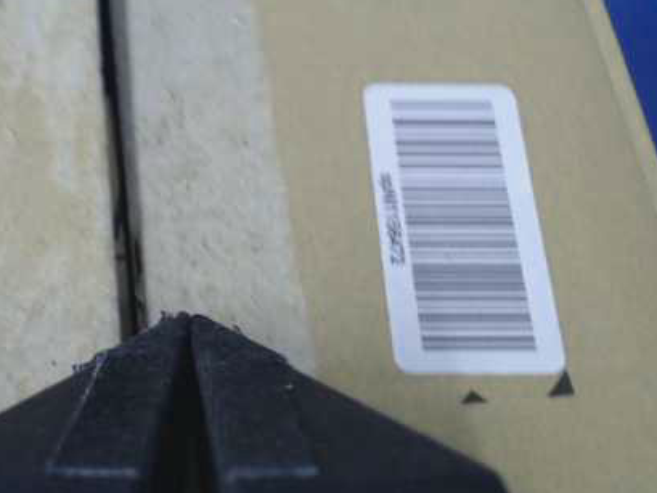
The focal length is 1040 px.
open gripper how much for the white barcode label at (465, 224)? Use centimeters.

2.7

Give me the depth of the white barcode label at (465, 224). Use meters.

0.172

